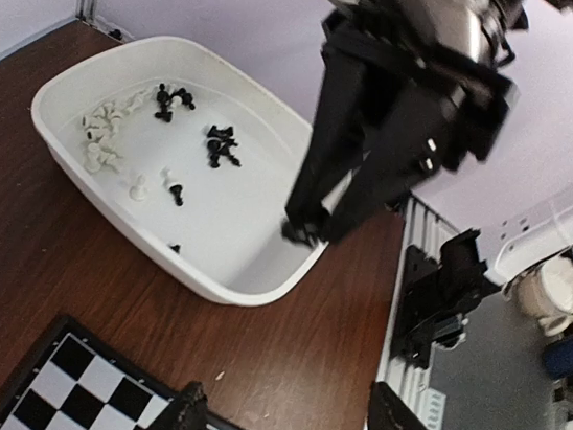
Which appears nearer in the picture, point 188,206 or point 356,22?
point 356,22

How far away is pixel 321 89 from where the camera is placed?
154 millimetres

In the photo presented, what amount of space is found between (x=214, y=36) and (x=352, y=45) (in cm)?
46.9

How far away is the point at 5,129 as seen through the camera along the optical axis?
0.342 meters

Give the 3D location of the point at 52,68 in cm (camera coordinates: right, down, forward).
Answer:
(-35.5, -22.3, 42.3)

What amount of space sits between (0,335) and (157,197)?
0.235 metres

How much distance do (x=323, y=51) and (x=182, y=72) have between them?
0.397 metres

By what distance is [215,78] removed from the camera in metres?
0.486

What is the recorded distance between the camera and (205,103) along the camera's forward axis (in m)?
0.504

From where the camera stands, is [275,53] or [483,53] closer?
[483,53]

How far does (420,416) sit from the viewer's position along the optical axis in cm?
39.0

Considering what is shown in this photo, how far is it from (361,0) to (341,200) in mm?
82

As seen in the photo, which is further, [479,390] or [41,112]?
[479,390]

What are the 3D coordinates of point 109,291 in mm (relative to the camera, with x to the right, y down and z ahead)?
(-178, 76, 317)

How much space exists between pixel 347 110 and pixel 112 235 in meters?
0.302

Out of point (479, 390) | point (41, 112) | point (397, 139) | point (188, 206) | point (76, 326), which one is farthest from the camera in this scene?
point (479, 390)

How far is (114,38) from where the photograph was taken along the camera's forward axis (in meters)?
0.515

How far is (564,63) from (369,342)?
0.481 metres

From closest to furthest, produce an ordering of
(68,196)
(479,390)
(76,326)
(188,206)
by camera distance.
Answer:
(76,326) < (68,196) < (188,206) < (479,390)

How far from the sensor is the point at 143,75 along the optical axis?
17.83 inches

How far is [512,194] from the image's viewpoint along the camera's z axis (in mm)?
541

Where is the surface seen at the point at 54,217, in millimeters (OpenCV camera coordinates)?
(-251, 2, 326)

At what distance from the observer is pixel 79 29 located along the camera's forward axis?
0.492 metres
